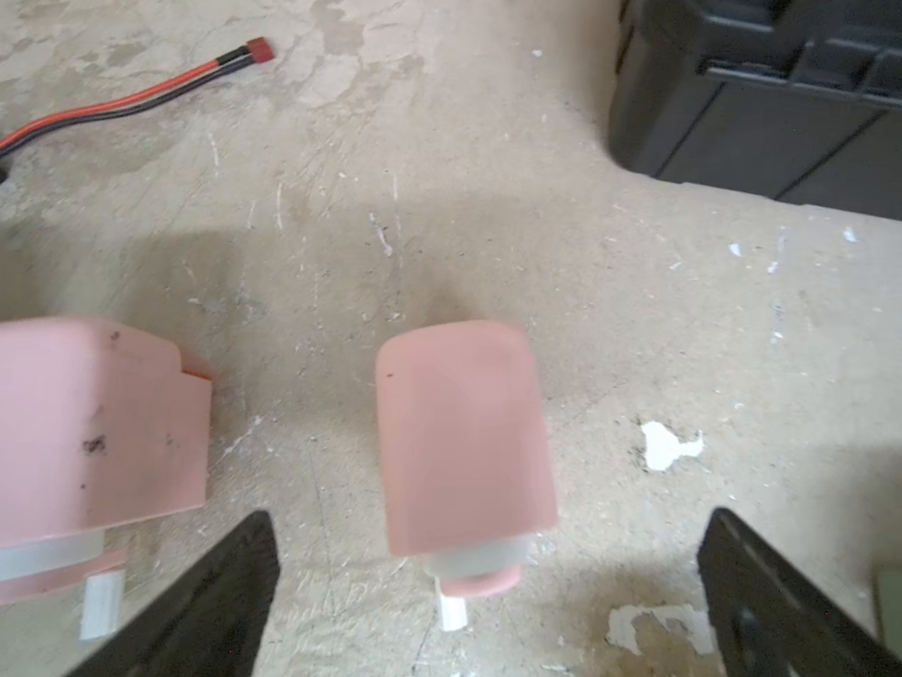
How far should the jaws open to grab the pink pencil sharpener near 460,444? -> 5.2 cm or so.
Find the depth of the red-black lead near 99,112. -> The red-black lead near 99,112 sits about 24.8 cm away.
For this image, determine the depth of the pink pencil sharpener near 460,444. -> I'd say 14.1 cm.
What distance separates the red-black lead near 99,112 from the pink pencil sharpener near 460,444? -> About 26.4 cm, straight-line.
